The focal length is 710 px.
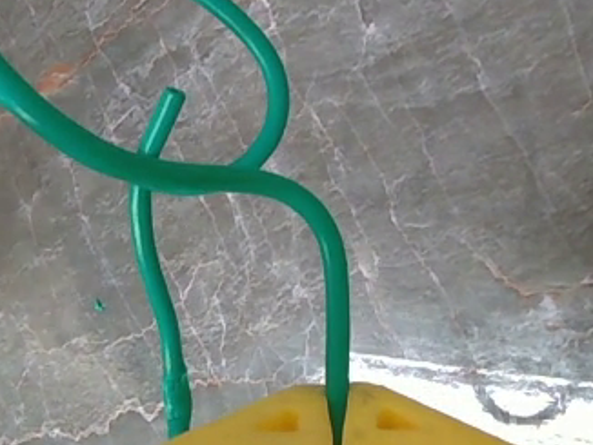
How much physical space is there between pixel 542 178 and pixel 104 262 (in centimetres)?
11.0

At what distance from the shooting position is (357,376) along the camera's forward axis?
5.81 inches

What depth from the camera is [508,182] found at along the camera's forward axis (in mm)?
122

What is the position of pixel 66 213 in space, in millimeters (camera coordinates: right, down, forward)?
(-58, -3, 185)

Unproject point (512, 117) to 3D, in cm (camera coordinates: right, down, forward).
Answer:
(3.7, -1.8, 12.0)

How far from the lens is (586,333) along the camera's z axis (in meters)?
0.12

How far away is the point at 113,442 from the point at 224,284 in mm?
61

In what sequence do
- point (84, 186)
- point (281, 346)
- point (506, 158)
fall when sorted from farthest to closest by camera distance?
point (84, 186)
point (281, 346)
point (506, 158)

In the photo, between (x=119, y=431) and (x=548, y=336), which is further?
(x=119, y=431)

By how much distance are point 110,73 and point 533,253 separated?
10.5 centimetres

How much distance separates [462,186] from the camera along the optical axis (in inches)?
5.00

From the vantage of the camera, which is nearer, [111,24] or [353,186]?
[353,186]

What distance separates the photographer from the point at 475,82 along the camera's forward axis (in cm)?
12.2

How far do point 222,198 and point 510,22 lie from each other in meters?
0.07

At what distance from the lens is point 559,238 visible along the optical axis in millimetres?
120

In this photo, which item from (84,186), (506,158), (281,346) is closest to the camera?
(506,158)

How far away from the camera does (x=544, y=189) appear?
0.12 meters

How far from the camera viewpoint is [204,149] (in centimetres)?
15.7

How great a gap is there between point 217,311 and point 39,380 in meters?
0.07

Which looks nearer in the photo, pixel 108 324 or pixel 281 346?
pixel 281 346

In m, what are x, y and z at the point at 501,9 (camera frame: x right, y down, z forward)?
(0.035, -0.036, 0.117)

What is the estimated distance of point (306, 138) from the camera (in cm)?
14.3
